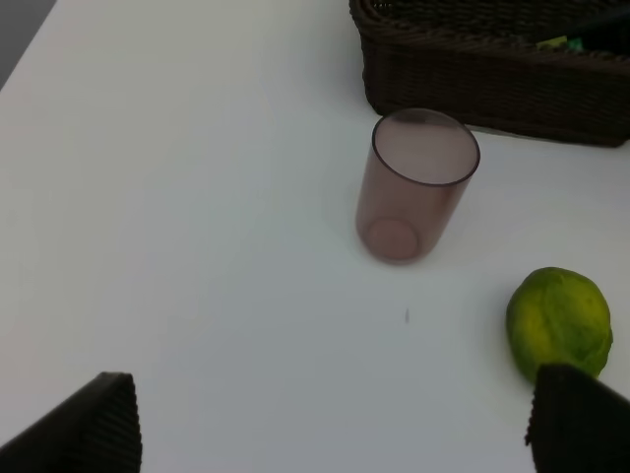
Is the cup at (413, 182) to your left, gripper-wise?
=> no
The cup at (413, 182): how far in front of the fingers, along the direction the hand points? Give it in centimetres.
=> roughly 23.4 cm
